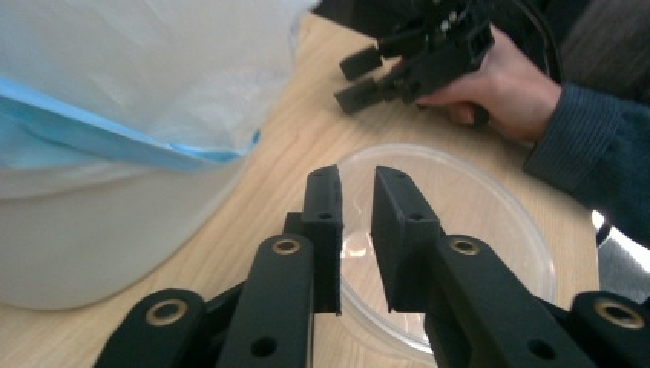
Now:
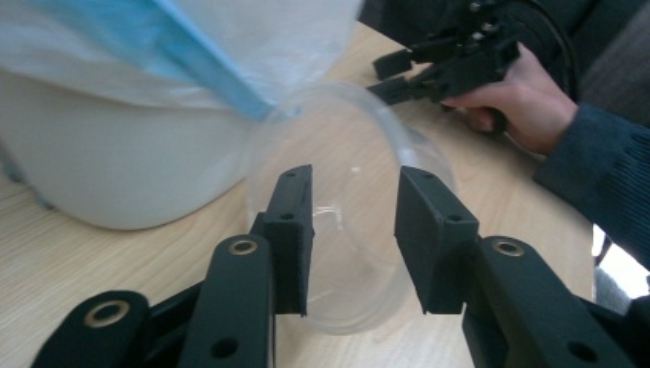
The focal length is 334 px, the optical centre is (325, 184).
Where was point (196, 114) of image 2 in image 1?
[117, 184]
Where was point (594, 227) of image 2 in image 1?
[592, 217]
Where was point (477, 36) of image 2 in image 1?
[444, 26]
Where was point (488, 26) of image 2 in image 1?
[454, 16]
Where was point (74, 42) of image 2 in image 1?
out of view
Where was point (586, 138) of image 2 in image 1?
[574, 123]
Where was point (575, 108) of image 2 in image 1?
[559, 91]
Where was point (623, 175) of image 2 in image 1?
[617, 159]
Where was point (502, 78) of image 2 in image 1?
[477, 68]
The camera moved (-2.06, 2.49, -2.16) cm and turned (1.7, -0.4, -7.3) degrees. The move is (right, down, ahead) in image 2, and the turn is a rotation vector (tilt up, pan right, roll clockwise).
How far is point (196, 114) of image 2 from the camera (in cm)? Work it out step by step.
Match in image 1: (117, 184)
Lens distortion: small
Without the rotation = (117, 184) rotated by (-1.7, 0.4, 7.3) degrees = (121, 168)
Disparity in x = 121 − 196 = -75 px
Pixels from centre = 121 − 325 = -204 px
Depth = (focal length × move right − pixels from centre × move ahead) / disparity = (334 × (-2.06) − (-204) × (-2.16)) / (-75) = (-688.04 − 440.64) / (-75) = -1128.68 / (-75) = 15.0 cm
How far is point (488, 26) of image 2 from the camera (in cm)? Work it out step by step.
Match in image 1: (454, 16)
Lens distortion: small
Without the rotation = (454, 16) rotated by (-1.7, 0.4, 7.3) degrees = (474, 45)
Disparity in y = 45 − 26 = 19 px
Pixels from centre = 45 − 184 = -139 px
Depth = (focal length × move down − pixels from centre × move ahead) / disparity = (334 × 2.49 − (-139) × (-2.16)) / 19 = (831.66 − 300.24) / 19 = 531.42 / 19 = 28.0 cm
